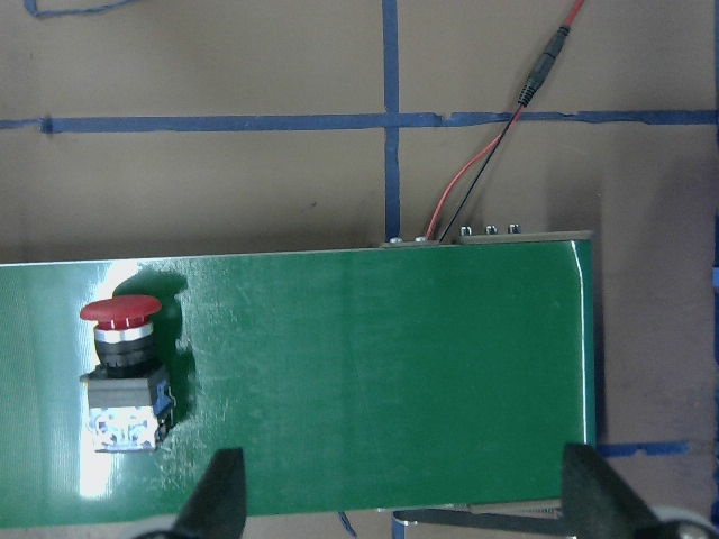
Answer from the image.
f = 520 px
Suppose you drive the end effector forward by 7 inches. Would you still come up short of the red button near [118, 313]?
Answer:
No
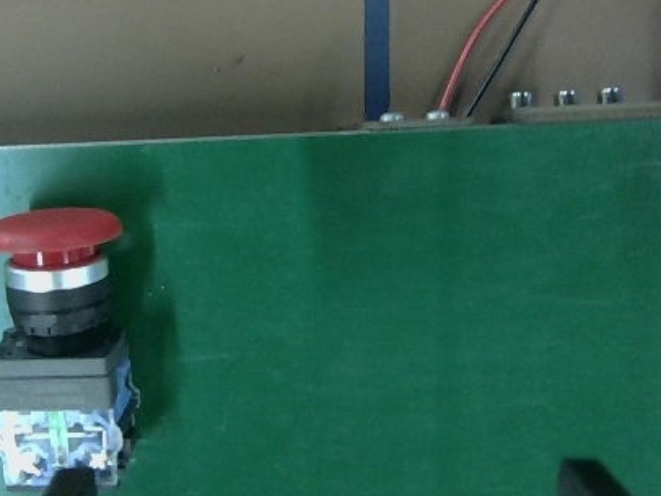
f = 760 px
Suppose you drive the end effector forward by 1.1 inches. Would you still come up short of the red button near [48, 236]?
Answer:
Yes
